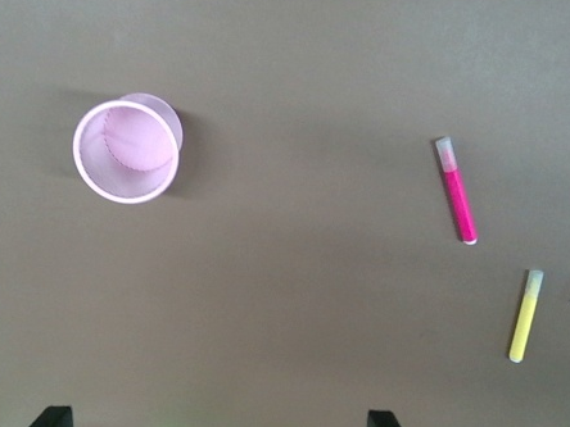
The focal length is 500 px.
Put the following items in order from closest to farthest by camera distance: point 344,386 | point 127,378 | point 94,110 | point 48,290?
1. point 94,110
2. point 48,290
3. point 127,378
4. point 344,386

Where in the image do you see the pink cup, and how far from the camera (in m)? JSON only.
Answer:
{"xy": [127, 149], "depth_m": 0.517}

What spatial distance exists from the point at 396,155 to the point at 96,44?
329 millimetres

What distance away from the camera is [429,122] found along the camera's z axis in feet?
1.81

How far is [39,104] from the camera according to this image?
1.628ft

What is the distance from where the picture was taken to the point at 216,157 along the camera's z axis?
535 mm

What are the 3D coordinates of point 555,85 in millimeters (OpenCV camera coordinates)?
(284, -134, 554)

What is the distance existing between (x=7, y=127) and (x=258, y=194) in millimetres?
271

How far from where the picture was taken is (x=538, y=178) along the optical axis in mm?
588

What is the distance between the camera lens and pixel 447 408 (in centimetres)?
68.4

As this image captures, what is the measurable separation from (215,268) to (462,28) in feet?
1.19

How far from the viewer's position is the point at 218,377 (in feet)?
2.06

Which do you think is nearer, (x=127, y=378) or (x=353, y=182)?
(x=353, y=182)

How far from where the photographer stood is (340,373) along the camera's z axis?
25.45 inches

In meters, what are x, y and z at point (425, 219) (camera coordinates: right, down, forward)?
(0.161, 0.008, 0.588)

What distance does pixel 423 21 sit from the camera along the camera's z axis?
0.52 metres

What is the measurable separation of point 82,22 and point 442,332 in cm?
54.5

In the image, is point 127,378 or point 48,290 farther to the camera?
point 127,378
